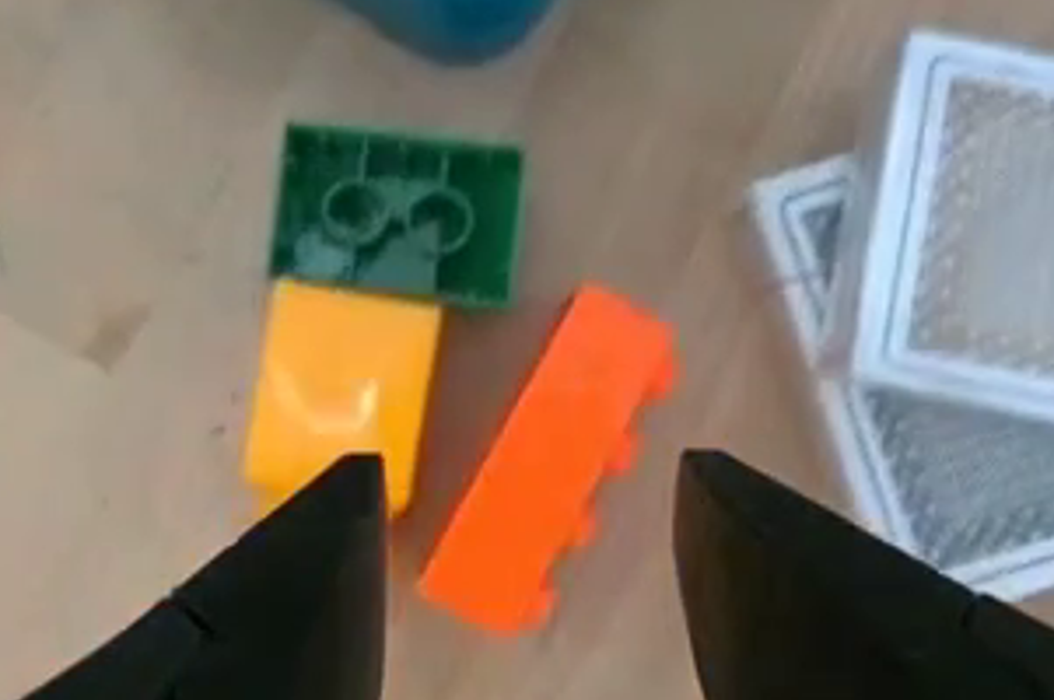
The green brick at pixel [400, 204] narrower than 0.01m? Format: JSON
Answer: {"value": false}
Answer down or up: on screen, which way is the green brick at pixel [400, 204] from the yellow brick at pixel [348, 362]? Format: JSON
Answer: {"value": "up"}
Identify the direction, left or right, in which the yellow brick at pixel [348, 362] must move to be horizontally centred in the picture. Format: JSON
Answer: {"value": "right"}
